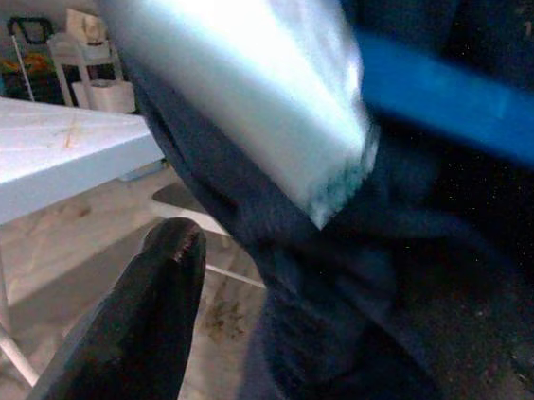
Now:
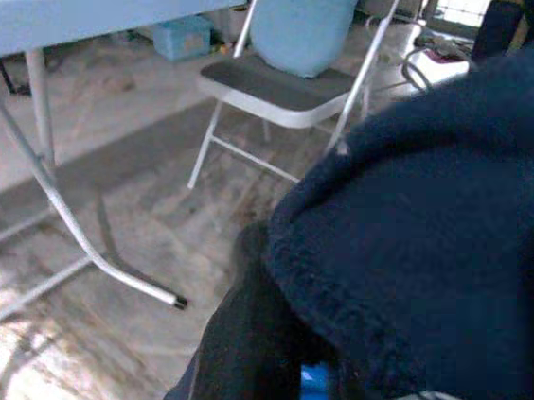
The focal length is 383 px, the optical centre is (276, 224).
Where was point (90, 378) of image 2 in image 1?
out of view
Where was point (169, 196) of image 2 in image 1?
hidden
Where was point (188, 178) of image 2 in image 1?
hidden
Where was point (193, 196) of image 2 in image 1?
hidden
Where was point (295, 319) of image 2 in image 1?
on the gripper
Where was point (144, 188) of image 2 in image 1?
hidden
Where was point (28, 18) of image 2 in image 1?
out of view
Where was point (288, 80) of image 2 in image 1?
hidden
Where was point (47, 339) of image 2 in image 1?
out of view
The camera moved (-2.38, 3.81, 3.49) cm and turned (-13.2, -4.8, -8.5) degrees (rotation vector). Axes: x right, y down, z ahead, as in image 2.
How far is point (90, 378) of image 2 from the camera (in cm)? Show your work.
In image 1: out of view, so can't triangulate
Depth ≈ 78.6 cm
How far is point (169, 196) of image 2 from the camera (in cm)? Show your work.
In image 1: hidden, so can't triangulate
Depth ≈ 117.2 cm
